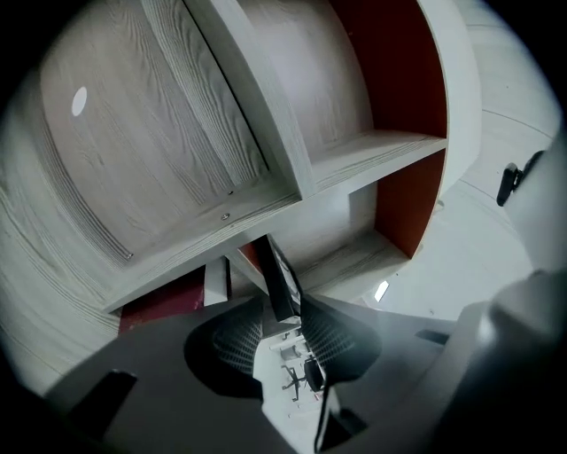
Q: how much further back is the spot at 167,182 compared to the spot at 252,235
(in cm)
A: 6.9 cm
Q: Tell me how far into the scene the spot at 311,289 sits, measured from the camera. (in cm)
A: 30.1 cm
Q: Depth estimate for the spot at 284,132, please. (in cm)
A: 6.2 cm
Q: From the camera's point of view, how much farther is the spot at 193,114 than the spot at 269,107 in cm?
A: 7.5 cm
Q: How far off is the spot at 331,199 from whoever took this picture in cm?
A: 9.4 cm
